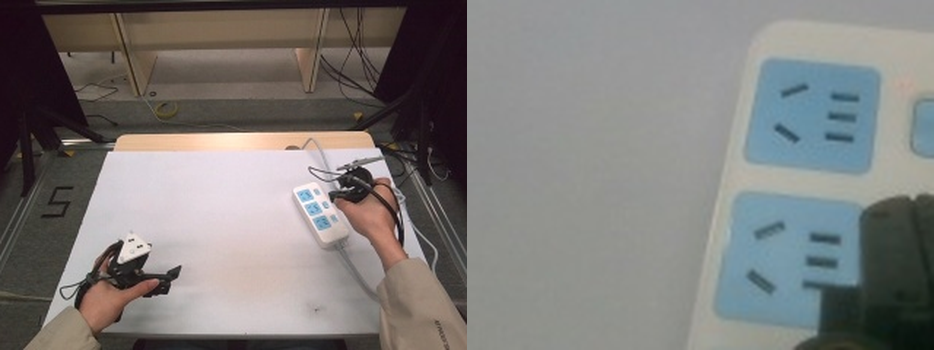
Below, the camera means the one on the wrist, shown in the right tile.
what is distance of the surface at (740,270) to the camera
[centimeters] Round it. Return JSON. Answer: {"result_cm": 16}
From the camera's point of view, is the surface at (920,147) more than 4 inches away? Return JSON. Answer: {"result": true}
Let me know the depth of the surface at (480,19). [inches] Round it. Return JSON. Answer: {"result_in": 10}
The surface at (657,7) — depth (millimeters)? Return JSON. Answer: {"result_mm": 240}
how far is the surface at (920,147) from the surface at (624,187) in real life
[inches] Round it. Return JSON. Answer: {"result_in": 4}
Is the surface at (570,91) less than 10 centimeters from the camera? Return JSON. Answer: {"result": false}
